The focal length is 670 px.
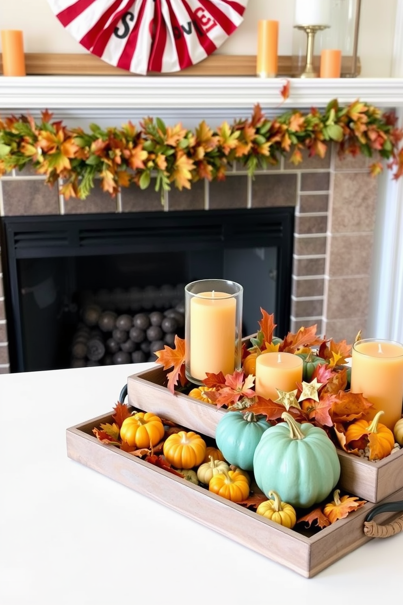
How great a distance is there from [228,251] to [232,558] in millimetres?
2087

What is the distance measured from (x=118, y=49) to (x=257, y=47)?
0.51 m

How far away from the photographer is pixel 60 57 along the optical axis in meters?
2.31

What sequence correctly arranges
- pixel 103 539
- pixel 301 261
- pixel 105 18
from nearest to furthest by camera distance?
pixel 103 539, pixel 105 18, pixel 301 261

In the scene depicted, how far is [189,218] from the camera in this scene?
2600 mm

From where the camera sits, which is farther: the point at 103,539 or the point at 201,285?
the point at 201,285

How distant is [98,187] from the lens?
8.09 ft

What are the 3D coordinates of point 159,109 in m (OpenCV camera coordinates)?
(-0.15, -0.69, 2.39)

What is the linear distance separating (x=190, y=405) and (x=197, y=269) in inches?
72.0

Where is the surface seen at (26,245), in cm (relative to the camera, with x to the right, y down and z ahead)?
(-65, -21, 249)

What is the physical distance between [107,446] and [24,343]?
1746 mm

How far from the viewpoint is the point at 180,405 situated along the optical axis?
1037 millimetres

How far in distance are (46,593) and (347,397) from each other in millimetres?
459

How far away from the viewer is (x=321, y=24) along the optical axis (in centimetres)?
236

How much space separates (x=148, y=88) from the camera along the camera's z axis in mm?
2262

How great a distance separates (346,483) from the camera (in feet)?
2.85

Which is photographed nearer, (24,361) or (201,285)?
(201,285)

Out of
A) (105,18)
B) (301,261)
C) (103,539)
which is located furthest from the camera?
(301,261)

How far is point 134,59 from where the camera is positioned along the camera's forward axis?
2328 millimetres

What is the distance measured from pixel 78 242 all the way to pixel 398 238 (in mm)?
1304

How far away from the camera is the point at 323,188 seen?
2.65 meters

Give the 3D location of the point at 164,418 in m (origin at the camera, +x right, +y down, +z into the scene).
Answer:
(-0.06, 0.19, 1.08)

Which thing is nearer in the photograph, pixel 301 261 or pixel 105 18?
pixel 105 18
